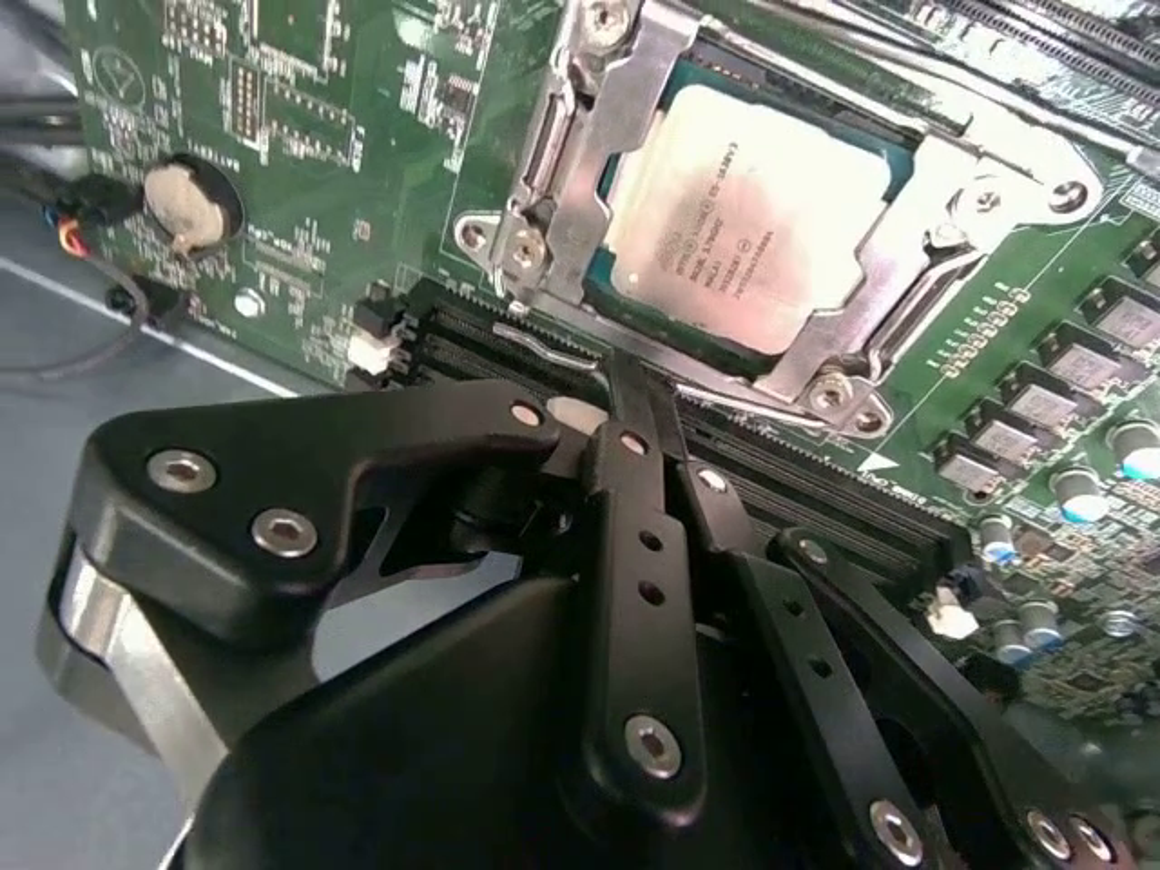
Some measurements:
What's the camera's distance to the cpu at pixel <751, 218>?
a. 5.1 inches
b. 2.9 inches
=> a
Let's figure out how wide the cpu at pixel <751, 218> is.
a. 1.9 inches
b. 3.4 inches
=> a
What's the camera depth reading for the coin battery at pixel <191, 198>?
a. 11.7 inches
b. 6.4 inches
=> b
